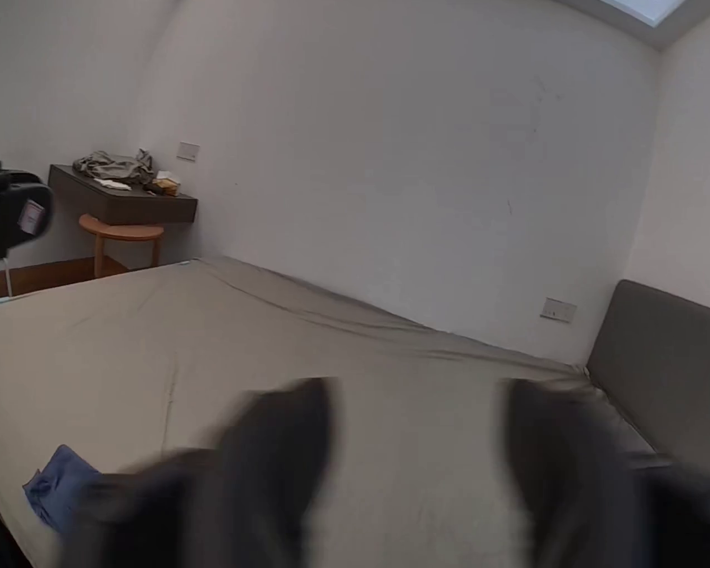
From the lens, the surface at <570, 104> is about 42.3 inches away.
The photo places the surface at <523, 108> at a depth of 45.2 inches.
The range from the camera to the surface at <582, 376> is 46.5 inches.
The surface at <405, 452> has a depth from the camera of 25.5 inches.
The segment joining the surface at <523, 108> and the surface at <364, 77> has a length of 31.0 inches.
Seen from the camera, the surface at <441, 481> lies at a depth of 22.5 inches.
